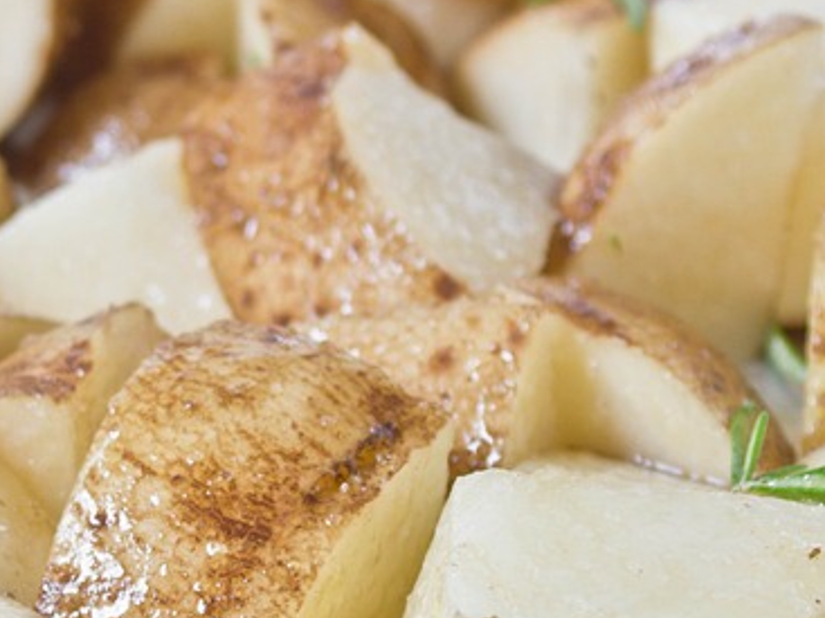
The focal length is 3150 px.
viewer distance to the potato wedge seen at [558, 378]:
31.9 centimetres
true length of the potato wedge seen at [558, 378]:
4.8 centimetres
